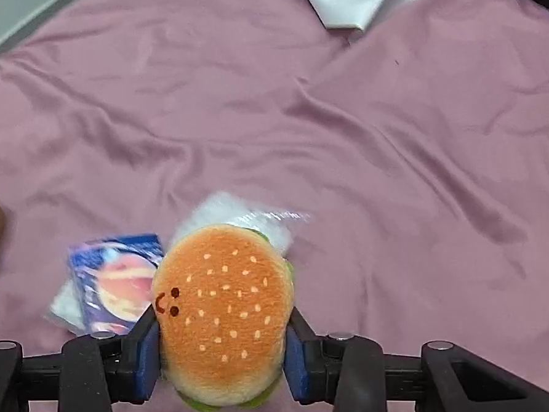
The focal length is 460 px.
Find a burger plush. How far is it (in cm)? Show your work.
Location: (224, 301)
Edges: (214, 225), (239, 406)
Span in pixels = √((239 − 214)² + (406 − 225)²) = 183 px
Real span ≈ 5.2 cm
Depth = focal length × real span ÷ span in pixels = 460 × 5.2 ÷ 183 = 13.1 cm
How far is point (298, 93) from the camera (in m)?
0.333
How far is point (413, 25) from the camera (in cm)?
36.5
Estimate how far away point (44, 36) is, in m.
0.486
